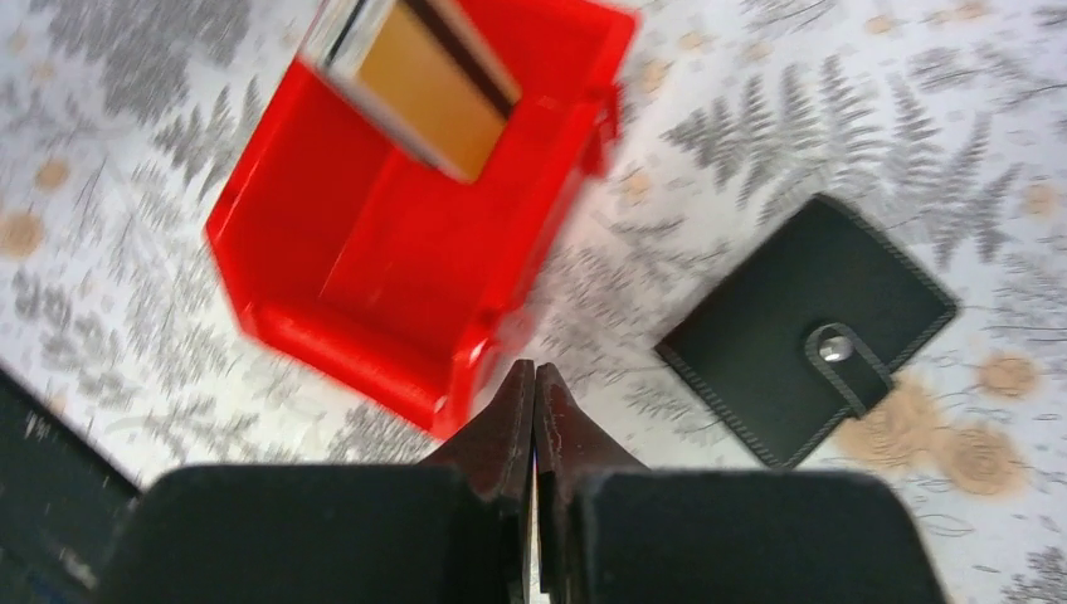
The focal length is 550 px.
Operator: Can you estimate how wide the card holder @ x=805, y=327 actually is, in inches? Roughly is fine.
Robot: 4
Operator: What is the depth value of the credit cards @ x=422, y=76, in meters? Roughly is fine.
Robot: 0.22
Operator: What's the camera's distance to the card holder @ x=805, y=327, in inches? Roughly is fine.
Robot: 9
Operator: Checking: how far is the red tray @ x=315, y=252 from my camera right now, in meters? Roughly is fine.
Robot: 0.26
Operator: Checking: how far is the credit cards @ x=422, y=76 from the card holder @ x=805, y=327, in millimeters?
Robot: 189
